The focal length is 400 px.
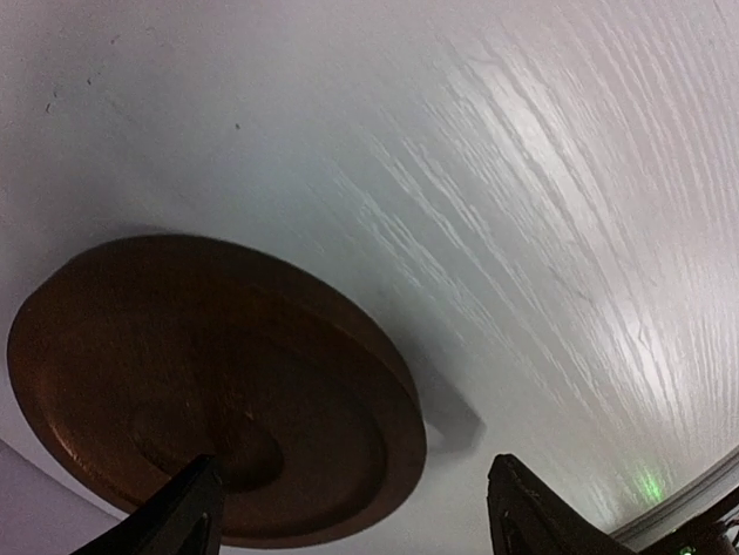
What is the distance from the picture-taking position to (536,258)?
75mm

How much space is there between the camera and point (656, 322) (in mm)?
87

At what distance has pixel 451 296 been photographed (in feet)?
0.257

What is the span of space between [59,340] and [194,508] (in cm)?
4.8

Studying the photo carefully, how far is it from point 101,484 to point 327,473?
0.246 feet

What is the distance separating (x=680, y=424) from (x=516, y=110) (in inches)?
5.49

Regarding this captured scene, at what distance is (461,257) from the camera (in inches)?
2.92

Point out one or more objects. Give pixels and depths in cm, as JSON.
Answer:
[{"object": "white table", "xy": [523, 174], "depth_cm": 6.7}]

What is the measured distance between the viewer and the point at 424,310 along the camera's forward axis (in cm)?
8.0

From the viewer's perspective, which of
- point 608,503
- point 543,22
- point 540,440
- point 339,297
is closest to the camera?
point 543,22

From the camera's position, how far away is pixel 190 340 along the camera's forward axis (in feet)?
0.230

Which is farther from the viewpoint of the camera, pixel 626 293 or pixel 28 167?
pixel 626 293

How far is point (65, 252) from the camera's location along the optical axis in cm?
6.8

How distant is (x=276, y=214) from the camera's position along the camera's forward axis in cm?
6.8

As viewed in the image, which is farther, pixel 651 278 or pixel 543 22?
pixel 651 278

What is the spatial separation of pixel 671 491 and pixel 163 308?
24.4cm

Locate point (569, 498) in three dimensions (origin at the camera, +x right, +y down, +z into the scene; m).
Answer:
(0.081, 0.088, 0.130)

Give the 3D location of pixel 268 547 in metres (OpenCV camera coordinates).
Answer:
(-0.034, 0.092, 0.113)
